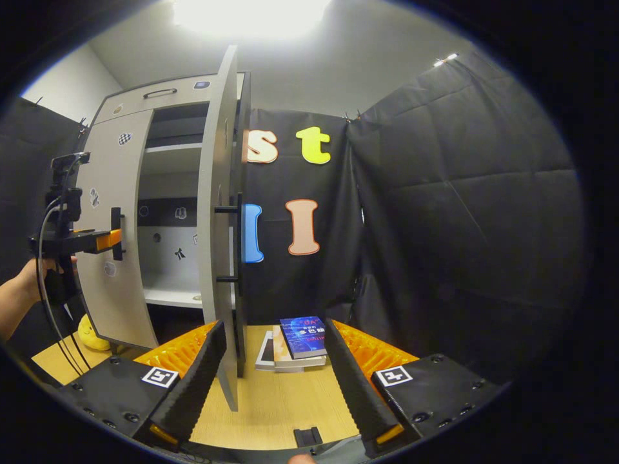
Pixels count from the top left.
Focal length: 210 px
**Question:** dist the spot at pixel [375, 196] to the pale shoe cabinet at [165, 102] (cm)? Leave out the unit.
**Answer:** 91.7

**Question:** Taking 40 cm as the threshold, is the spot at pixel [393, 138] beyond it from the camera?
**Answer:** yep

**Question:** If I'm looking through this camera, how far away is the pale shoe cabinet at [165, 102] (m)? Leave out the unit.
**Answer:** 0.345

